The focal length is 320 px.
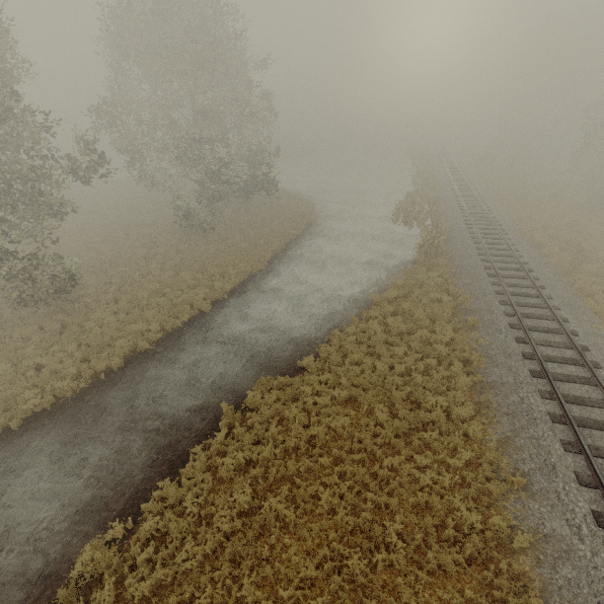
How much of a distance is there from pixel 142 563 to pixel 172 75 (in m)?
26.5

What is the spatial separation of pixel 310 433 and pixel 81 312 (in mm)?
14800

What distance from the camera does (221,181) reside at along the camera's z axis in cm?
2519

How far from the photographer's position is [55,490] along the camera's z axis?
31.1 ft

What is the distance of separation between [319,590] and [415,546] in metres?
2.54

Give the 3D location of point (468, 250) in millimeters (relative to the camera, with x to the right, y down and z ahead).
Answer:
(11094, -3461, 21341)

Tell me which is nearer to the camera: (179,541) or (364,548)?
(364,548)

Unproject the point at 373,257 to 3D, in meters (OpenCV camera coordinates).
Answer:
(5.15, -3.24, 22.94)

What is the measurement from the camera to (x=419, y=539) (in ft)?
25.6

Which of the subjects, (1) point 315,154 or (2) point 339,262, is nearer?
(2) point 339,262

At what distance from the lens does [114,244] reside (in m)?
26.6

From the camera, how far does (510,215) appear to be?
27.2 meters

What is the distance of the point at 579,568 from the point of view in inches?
275

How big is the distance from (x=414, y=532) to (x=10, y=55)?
78.1 ft

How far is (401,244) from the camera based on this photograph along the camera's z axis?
2467 centimetres

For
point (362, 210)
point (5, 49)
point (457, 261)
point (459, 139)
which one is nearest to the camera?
point (5, 49)

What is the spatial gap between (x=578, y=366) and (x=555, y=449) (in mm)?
4411

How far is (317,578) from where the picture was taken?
292 inches

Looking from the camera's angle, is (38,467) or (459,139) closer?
(38,467)

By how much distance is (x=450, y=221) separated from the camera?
1041 inches

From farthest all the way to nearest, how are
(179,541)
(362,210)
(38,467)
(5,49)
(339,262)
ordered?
(362,210)
(339,262)
(5,49)
(38,467)
(179,541)
